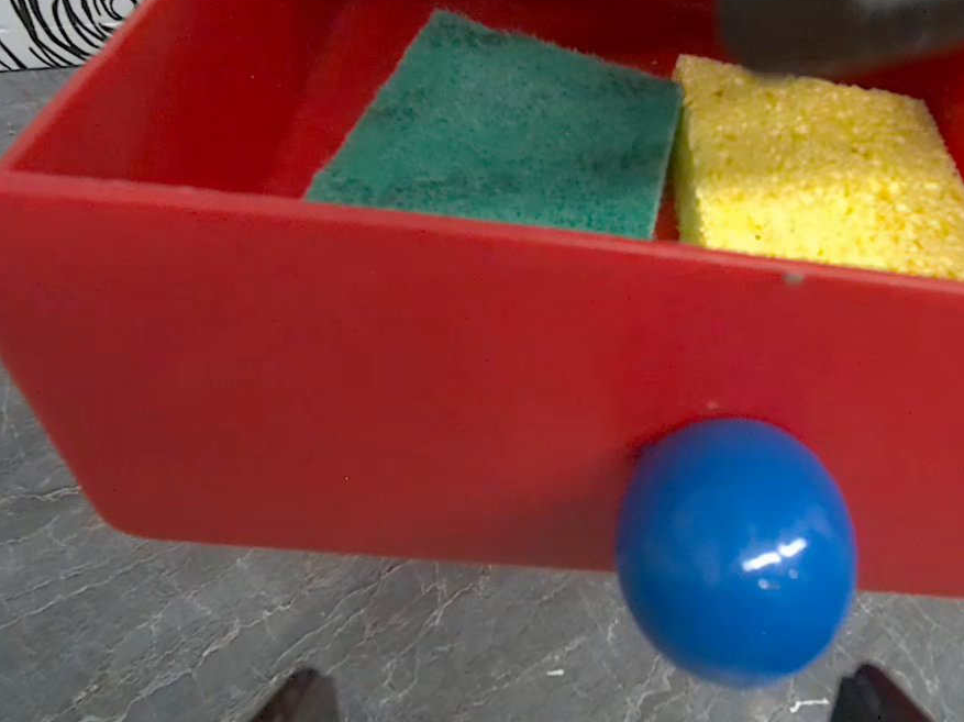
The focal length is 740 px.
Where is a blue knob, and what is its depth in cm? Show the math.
Location: (738, 564)
Endpoints: (617, 552), (854, 552)
Size in pixels = 854 - 617 = 237 px
Actual size ≈ 2.9 cm
Depth = focal length × actual size / size in pixels = 740 × 2.9 / 237 = 9.1 cm
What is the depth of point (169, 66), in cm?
11.9
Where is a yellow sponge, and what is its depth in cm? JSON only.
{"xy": [819, 175], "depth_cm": 17.2}
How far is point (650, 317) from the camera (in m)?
0.090
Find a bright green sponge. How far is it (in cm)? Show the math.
Location: (511, 129)
Endpoints: (370, 105), (672, 140)
Size in pixels = √((672 - 370)² + (140 - 105)²) = 304 px
Actual size ≈ 7.0 cm
Depth = focal length × actual size / size in pixels = 740 × 7.0 / 304 = 17.0 cm
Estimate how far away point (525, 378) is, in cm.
9.6
